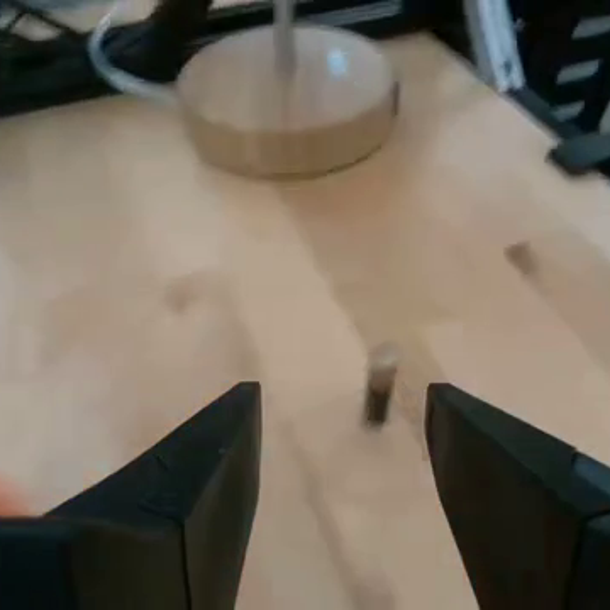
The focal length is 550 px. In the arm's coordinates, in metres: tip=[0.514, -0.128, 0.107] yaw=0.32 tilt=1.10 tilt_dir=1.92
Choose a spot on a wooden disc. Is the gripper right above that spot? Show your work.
Wooden disc: at (278, 124)
Spot straight below the gripper: (350, 579)
Gap right in the image ≈ -0.030 m
Gap up in the image ≈ 0.242 m
Image right, in the arm's axes = (cos(yaw), sin(yaw)) = (cos(0.32), sin(0.32)) = (0.949, 0.315)
Image up, in the arm's axes = (-sin(yaw), cos(yaw)) = (-0.315, 0.949)
Move = gap right * image right + gap up * image up = -0.030 * (0.949, 0.315) + 0.242 * (-0.315, 0.949) = (-0.105, 0.220) m
Target = tip + move = (0.514, -0.128) + (-0.105, 0.220) = (0.409, 0.092) m
Length of the move = sqrt((-0.105)^2 + 0.220^2) = 0.244 m
Lined up (within 0.02 m)? 0.244 >= 0.02, so no
